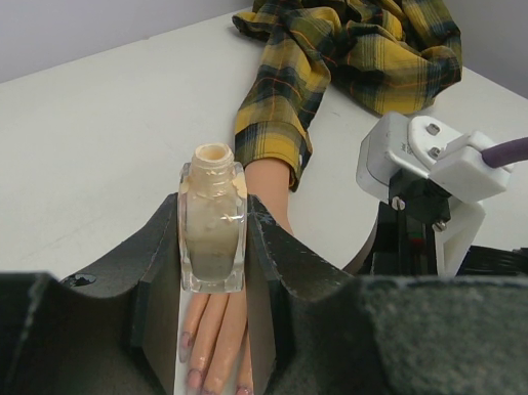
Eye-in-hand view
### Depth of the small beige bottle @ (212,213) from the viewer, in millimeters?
Around 116 millimeters.

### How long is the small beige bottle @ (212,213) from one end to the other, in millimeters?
48 millimeters end to end.

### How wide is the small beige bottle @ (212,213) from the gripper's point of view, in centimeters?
About 2.0 centimeters, judging by the image.

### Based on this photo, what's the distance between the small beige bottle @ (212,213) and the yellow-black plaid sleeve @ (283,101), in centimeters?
~35.5 centimeters

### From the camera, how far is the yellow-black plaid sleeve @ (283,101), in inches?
The yellow-black plaid sleeve @ (283,101) sits about 17.9 inches away.

